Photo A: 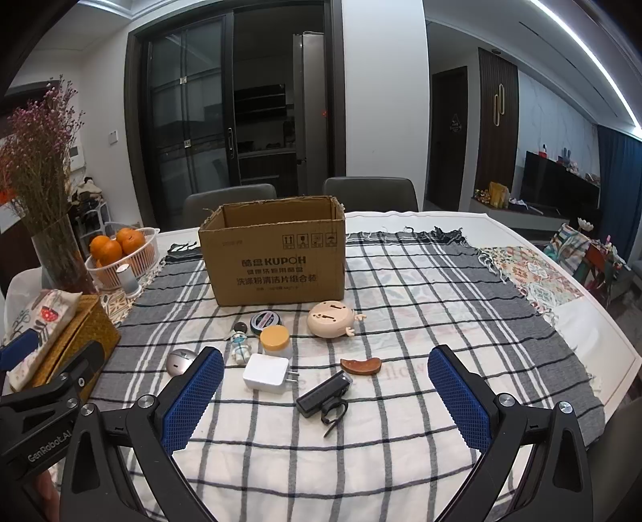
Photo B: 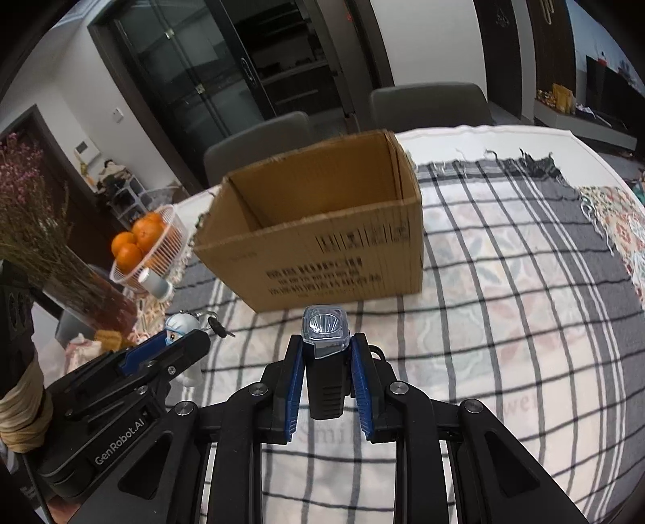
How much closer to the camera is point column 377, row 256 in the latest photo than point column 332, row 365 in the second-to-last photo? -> 88 mm
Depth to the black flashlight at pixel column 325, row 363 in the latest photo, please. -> 107 mm
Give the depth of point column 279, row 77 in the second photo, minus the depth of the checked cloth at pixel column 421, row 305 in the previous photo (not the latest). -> 1892 mm
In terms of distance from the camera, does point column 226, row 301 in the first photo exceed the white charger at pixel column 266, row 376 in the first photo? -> yes
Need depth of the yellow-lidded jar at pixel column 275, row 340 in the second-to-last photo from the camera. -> 311 mm
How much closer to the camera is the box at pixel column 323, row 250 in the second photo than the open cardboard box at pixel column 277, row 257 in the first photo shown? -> 146 mm
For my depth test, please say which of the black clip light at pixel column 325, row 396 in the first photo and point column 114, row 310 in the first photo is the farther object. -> point column 114, row 310 in the first photo
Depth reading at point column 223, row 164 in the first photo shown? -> 1496 mm
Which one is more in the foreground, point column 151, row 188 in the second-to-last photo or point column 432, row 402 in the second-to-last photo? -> point column 432, row 402 in the second-to-last photo
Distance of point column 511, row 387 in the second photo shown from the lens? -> 191 mm
